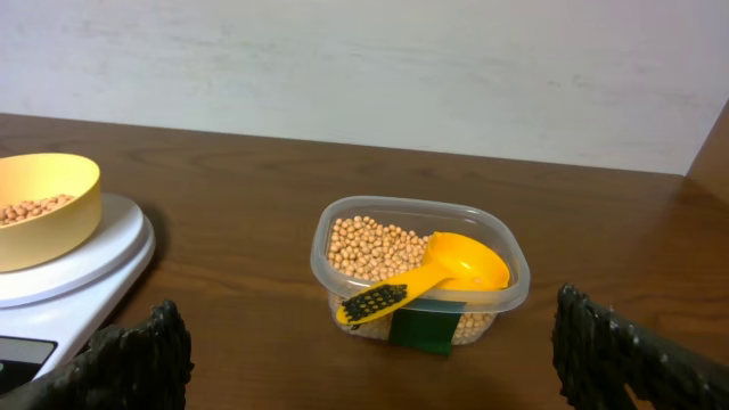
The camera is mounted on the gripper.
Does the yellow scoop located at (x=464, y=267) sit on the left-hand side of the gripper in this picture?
no
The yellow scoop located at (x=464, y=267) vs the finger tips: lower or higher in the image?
higher
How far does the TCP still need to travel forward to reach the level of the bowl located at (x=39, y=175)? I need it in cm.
about 22.8 cm
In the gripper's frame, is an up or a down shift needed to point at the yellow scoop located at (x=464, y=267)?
down
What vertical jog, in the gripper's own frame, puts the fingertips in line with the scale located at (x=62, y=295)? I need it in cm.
down by 10.4 cm
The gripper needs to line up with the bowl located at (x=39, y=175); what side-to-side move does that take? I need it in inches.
left by 11.2 in
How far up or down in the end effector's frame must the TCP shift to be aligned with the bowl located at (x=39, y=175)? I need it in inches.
down by 1.6 in
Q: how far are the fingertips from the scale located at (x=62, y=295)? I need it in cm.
about 28.6 cm
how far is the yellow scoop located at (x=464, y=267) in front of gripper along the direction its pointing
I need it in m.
about 0.177 m
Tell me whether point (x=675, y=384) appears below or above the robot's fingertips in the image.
below
